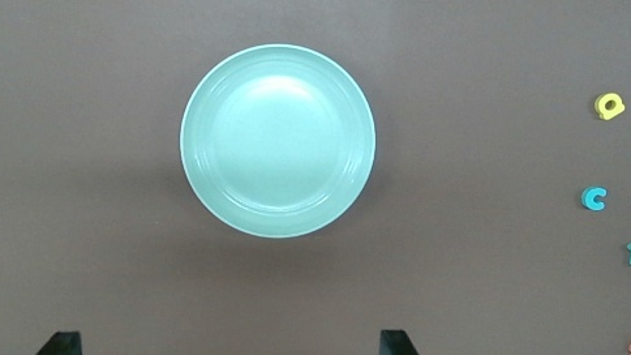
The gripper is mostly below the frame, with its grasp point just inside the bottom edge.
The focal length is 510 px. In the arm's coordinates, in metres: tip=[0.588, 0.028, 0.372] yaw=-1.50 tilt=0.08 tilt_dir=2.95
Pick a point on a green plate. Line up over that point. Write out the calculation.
Green plate: pixel (278, 140)
Spot straight below the gripper: (261, 151)
Gap right in the picture ≈ 0.018 m
Gap up in the picture ≈ 0.012 m
Picture right, in the arm's axes = (cos(yaw), sin(yaw)) = (cos(-1.50), sin(-1.50)) = (0.071, -0.997)
Picture up, in the arm's axes = (-sin(yaw), cos(yaw)) = (0.997, 0.071)
Move = gap right * picture right + gap up * picture up = 0.018 * (0.071, -0.997) + 0.012 * (0.997, 0.071) = (0.013, -0.017) m
Target = tip + move = (0.588, 0.028) + (0.013, -0.017) = (0.601, 0.011) m
Length of the move = sqrt(0.013^2 + (-0.017)^2) = 0.021 m
Lined up to begin with (within 0.02 m)? 0.021 >= 0.02, so no
